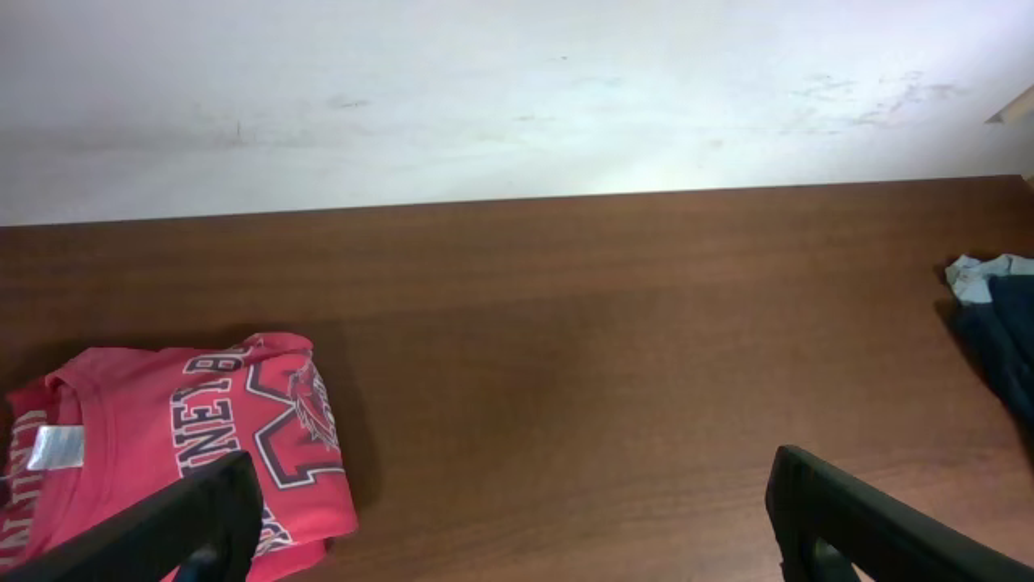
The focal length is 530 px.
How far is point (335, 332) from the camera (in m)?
0.585
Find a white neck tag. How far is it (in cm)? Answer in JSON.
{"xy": [49, 448], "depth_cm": 38.8}
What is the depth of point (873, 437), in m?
0.628
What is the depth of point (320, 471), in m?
0.462
